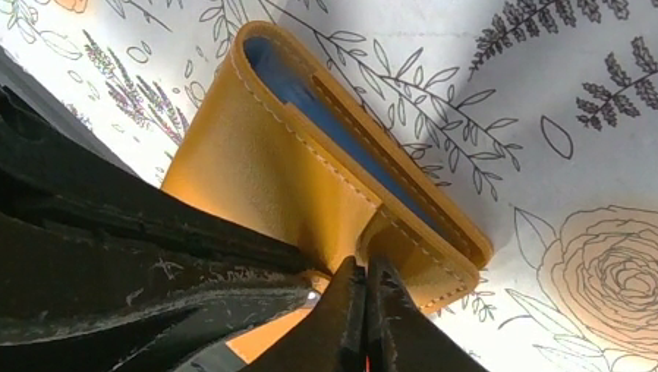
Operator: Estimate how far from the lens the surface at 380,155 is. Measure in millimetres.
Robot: Around 142 mm.
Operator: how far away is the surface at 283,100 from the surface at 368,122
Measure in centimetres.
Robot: Around 1.9 cm.
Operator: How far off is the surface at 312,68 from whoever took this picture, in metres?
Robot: Around 0.142 m.
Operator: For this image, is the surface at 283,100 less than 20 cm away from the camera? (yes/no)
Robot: Yes.
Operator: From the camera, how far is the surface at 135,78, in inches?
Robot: Around 7.6 in.
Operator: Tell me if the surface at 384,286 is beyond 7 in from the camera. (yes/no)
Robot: No.
